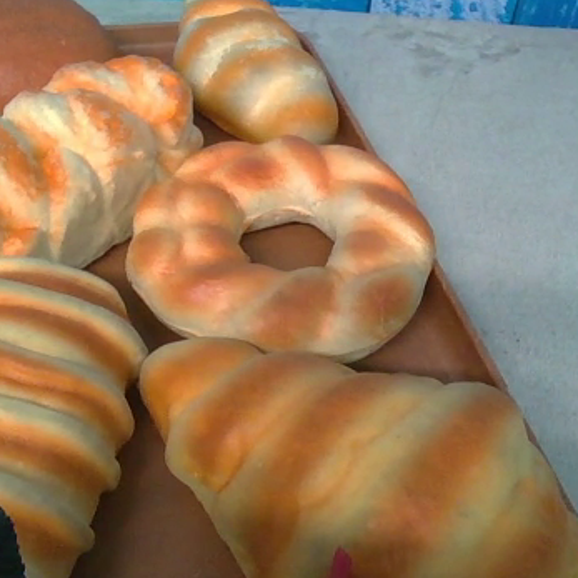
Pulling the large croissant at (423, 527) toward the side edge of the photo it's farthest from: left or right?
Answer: left
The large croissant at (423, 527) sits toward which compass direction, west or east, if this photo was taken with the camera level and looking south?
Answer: west
